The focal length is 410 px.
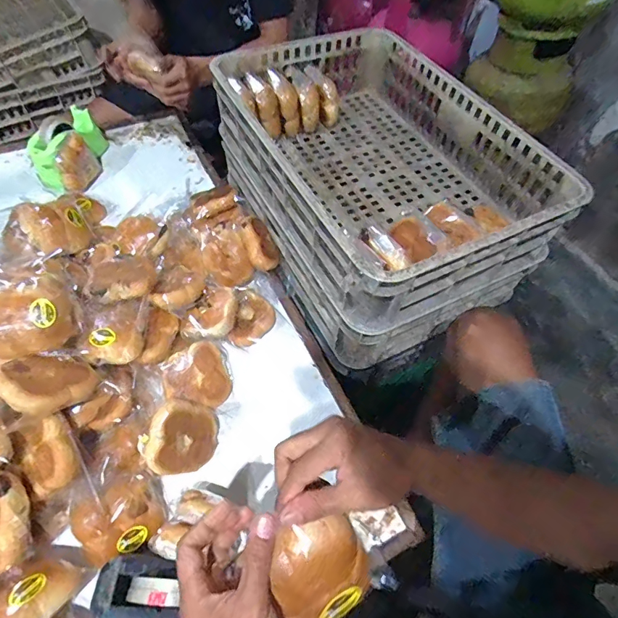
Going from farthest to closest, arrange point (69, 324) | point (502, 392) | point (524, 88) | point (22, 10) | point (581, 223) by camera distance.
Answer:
1. point (22, 10)
2. point (581, 223)
3. point (524, 88)
4. point (69, 324)
5. point (502, 392)

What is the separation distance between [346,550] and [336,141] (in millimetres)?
749

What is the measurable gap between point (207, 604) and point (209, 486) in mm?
352

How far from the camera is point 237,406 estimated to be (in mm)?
719

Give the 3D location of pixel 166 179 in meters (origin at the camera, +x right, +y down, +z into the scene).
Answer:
(-0.350, -0.318, 1.016)

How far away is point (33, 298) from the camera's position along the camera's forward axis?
58.0 centimetres

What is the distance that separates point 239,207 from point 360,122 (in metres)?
0.324

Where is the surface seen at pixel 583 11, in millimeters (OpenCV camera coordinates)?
(478, -517, 719)

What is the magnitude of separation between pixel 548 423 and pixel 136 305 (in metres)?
0.610

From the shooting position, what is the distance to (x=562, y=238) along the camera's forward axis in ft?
3.794

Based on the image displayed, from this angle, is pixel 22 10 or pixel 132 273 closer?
pixel 132 273

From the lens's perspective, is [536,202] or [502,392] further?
[536,202]

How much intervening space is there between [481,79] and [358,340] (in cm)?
91.1

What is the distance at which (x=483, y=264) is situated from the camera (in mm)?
619

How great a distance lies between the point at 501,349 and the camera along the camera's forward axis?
541mm

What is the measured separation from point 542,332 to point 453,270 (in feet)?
2.019

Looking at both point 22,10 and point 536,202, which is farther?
point 22,10

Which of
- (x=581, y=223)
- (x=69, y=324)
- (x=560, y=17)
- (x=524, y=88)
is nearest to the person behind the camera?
(x=69, y=324)

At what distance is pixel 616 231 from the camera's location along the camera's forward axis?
108.8cm

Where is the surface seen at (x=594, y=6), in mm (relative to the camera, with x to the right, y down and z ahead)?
(466, -494, 675)

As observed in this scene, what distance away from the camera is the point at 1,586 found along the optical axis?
0.501 m

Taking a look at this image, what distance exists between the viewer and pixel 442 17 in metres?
1.095

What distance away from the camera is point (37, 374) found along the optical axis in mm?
564
